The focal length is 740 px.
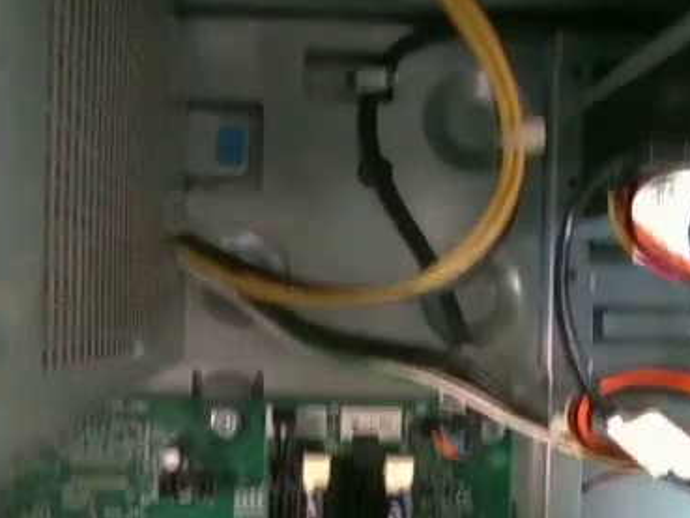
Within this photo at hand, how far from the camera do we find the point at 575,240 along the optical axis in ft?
0.709

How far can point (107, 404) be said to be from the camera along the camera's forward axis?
0.639 ft

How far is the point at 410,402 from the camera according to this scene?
203 millimetres

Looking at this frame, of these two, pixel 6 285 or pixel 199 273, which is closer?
pixel 6 285

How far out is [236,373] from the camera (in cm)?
20.7

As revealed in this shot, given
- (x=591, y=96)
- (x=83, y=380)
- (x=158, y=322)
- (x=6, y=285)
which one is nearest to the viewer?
(x=6, y=285)

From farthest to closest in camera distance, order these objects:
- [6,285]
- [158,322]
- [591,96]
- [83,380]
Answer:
1. [591,96]
2. [158,322]
3. [83,380]
4. [6,285]

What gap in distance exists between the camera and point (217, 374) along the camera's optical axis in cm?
20.6

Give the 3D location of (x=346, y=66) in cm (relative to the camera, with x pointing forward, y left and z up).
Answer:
(21.8, 0.0, 5.5)

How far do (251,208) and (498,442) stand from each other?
9.5 centimetres

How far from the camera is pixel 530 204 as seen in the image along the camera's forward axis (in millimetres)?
221

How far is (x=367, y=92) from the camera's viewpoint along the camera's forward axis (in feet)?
0.708

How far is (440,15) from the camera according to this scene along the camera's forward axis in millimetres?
216

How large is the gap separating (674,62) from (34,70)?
0.143 metres

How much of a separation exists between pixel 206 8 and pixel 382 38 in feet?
0.166

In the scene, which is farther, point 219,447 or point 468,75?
point 468,75

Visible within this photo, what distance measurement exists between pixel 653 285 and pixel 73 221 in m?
0.177

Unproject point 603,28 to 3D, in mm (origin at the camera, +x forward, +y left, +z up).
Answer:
(218, -71, 63)

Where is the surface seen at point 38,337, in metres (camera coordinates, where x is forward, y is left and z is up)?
(0.074, 0.032, -0.008)

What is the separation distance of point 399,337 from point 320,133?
62 millimetres

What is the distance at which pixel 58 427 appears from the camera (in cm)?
8.1

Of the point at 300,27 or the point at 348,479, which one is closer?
the point at 348,479

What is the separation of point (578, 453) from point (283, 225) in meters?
0.100
